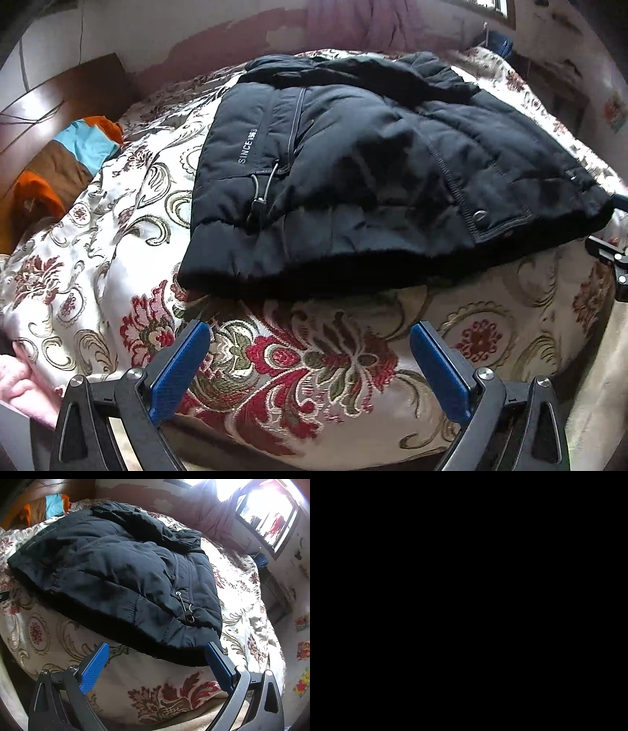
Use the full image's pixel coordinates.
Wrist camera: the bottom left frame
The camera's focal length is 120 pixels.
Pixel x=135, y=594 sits 0.139 m from the camera.
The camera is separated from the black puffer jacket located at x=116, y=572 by 0.143 m.
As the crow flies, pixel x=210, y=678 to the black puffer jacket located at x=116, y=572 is 0.205 m.
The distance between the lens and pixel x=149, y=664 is 0.161 m.
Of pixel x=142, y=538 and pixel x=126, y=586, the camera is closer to pixel x=126, y=586.
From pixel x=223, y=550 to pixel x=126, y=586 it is 1.195 m.
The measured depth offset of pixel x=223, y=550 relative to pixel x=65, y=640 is 0.790 m.
